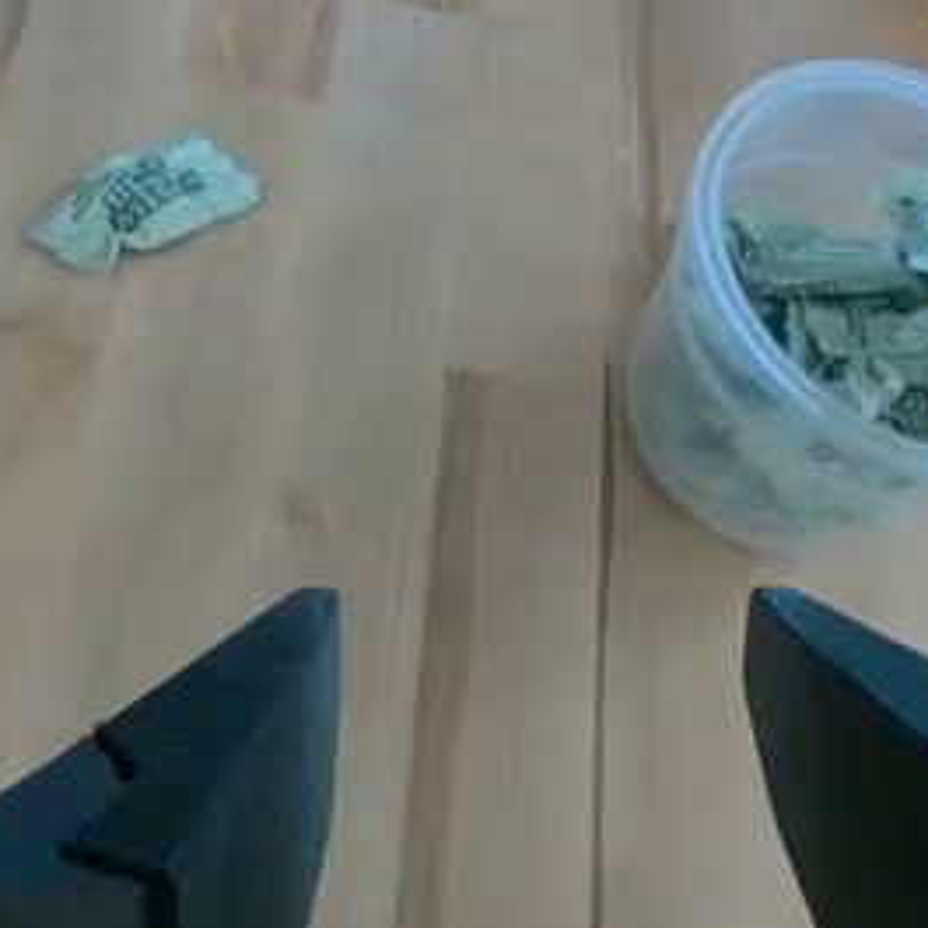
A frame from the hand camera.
After mirroring the image top-to-bottom, which would appear higher, the translucent cup or the green-and-white Stevia sachet at (162, 194)?
the translucent cup
If you packed items into a bag while scanning the picture left to right, would the green-and-white Stevia sachet at (162, 194) go in after the translucent cup?
no
Which sideways nudge to the translucent cup is the risky one with the green-and-white Stevia sachet at (162, 194) nearby, right or left from the camera's view?
left
If a printer prints this photo starting from its bottom edge, which of the green-and-white Stevia sachet at (162, 194) or the translucent cup gets printed first?
the translucent cup
